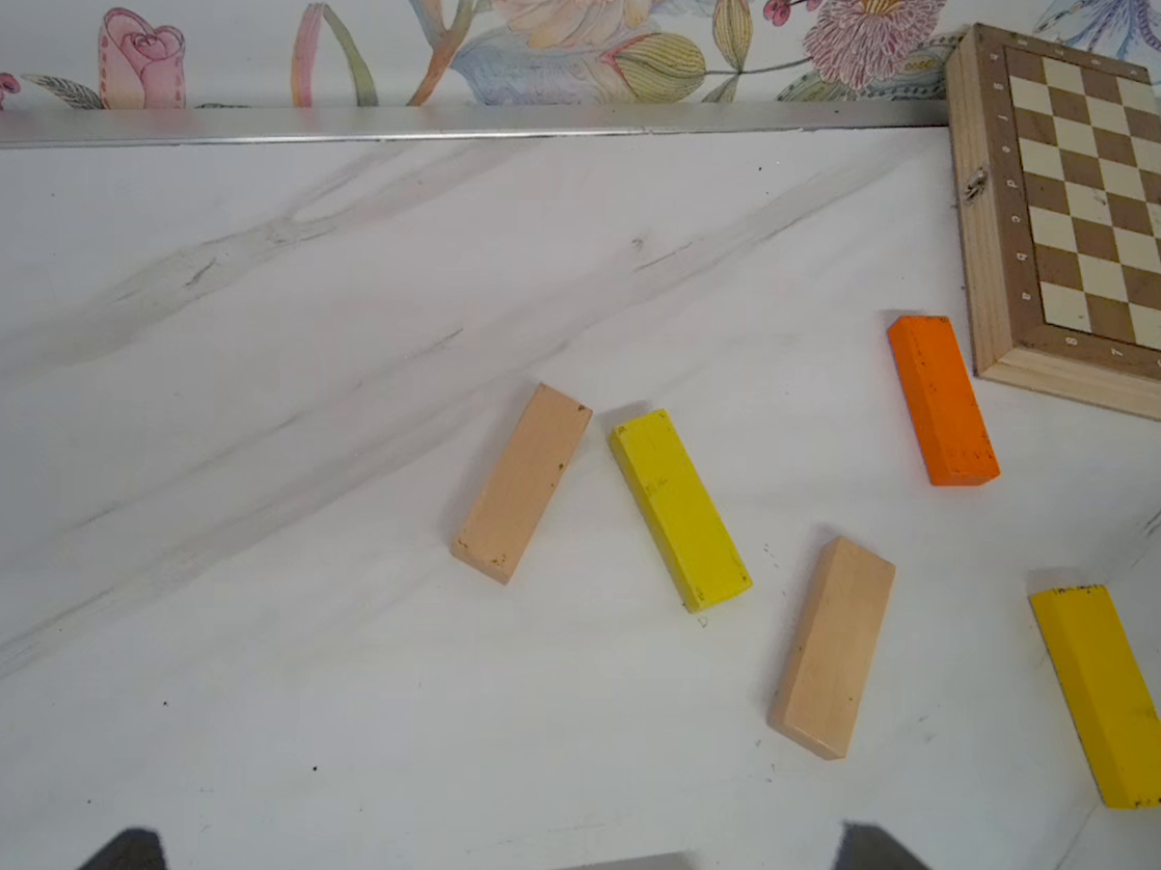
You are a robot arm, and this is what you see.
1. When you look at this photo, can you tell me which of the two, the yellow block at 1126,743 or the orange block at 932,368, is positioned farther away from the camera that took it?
The orange block
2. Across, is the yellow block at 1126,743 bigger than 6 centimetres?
Nope
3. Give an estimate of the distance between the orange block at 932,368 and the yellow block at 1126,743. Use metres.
Approximately 0.180 metres
